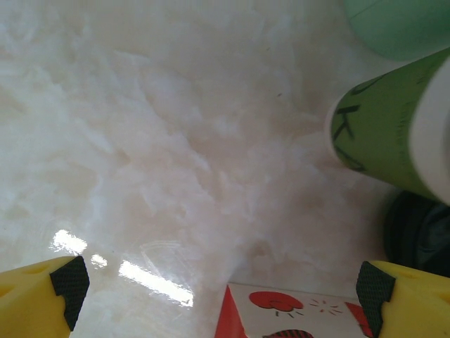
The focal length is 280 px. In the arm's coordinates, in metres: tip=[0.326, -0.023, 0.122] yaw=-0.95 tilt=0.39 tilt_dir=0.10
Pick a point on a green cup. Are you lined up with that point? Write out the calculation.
Green cup: at (388, 127)
Going straight down, the gripper lands at: (192, 201)
Gap right in the picture ≈ 0.085 m
Gap up in the picture ≈ 0.051 m
Picture right, in the arm's axes = (cos(yaw), sin(yaw)) = (cos(-0.95), sin(-0.95)) = (0.582, -0.813)
Picture up, in the arm's axes = (-sin(yaw), cos(yaw)) = (0.813, 0.582)
Move = gap right × picture right + gap up × picture up = 0.085 × (0.582, -0.813) + 0.051 × (0.813, 0.582) = (0.091, -0.039) m
Goal = tip + move = (0.326, -0.023) + (0.091, -0.039) = (0.417, -0.062) m
Length of the move = √(0.091² + (-0.039)²) = 0.099 m
Lined up (within 0.02 m)? 0.099 ≥ 0.02, so no
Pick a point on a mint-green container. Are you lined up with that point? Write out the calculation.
Mint-green container: at (403, 29)
Going straight down, the gripper lands at: (192, 201)
Gap right in the picture ≈ 0.129 m
Gap up in the picture ≈ 0.113 m
Picture right, in the arm's axes = (cos(yaw), sin(yaw)) = (cos(-0.95), sin(-0.95)) = (0.582, -0.813)
Picture up, in the arm's axes = (-sin(yaw), cos(yaw)) = (0.813, 0.582)
Move = gap right × picture right + gap up × picture up = 0.129 × (0.582, -0.813) + 0.113 × (0.813, 0.582) = (0.167, -0.039) m
Goal = tip + move = (0.326, -0.023) + (0.167, -0.039) = (0.493, -0.062) m
Length of the move = √(0.167² + (-0.039)²) = 0.171 m
Lined up (within 0.02 m)? 0.171 ≥ 0.02, so no
